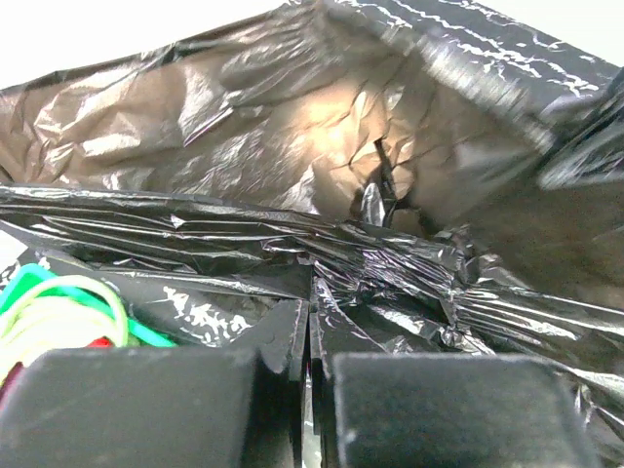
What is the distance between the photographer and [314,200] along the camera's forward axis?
0.956 feet

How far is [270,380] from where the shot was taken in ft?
0.14

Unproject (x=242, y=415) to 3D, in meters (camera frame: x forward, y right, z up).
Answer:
(0.034, -0.006, -0.016)

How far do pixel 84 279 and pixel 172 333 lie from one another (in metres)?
0.12

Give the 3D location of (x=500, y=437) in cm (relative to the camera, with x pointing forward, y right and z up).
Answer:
(2.9, 1.4, -1.5)

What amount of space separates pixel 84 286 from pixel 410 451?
1.533 ft

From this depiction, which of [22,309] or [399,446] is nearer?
[399,446]

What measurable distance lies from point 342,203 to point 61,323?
13.25 inches

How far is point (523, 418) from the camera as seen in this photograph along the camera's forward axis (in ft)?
0.10

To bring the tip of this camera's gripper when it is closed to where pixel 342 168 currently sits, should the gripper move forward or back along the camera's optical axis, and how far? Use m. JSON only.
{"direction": "forward", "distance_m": 0.138}

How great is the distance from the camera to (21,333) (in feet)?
1.32

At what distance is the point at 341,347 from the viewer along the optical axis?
8.0 cm

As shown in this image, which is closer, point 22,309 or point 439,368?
point 439,368

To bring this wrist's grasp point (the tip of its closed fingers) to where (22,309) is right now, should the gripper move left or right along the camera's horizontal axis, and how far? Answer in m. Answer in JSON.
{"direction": "left", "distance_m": 0.324}

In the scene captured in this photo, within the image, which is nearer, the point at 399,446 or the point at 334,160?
the point at 399,446

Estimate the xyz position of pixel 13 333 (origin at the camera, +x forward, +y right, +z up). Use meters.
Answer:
(0.405, -0.323, -0.104)

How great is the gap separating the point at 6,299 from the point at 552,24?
809 mm

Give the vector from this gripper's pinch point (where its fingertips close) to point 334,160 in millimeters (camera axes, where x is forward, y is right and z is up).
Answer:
(138, 18, 78)

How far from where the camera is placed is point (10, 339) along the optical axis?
40.2 cm

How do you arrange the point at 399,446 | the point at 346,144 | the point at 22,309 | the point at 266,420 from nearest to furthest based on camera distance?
1. the point at 399,446
2. the point at 266,420
3. the point at 346,144
4. the point at 22,309

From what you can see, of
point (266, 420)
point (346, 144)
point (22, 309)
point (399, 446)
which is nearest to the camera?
point (399, 446)

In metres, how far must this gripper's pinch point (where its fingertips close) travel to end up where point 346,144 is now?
0.16

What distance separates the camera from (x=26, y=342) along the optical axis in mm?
393

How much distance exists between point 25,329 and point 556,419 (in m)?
0.51

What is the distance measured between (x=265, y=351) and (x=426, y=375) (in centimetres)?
5.1

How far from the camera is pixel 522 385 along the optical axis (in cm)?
3.1

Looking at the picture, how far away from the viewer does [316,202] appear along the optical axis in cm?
29.1
